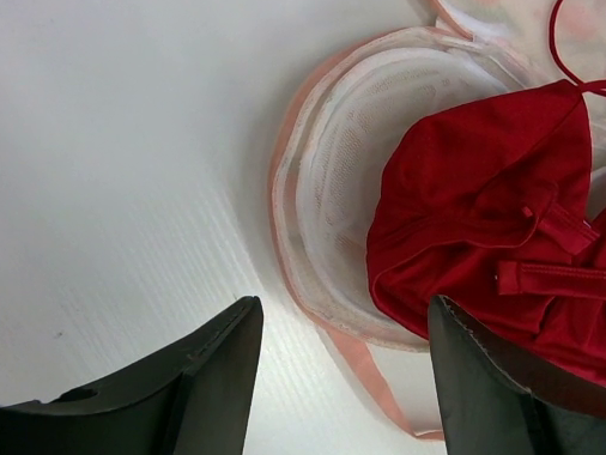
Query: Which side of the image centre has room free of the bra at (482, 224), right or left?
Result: Left.
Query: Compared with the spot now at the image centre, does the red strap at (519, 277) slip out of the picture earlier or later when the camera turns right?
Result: Later.
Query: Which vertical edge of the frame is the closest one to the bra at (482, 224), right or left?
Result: Right.
